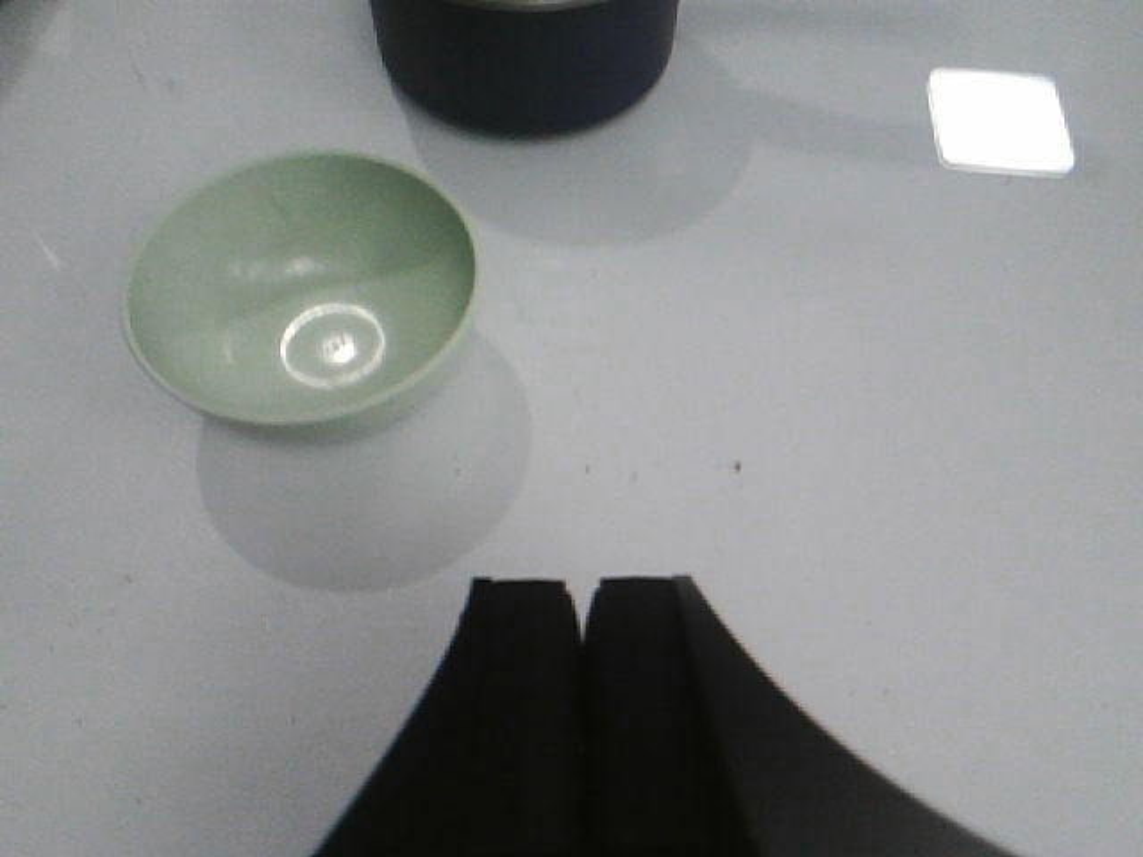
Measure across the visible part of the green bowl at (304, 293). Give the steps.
Real size ≈ 13.3 cm
Opposite edges: (127, 289), (474, 289)
Size in pixels = 474 - 127 = 347 px
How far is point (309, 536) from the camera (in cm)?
34.8
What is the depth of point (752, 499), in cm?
35.9
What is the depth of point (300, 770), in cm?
30.5
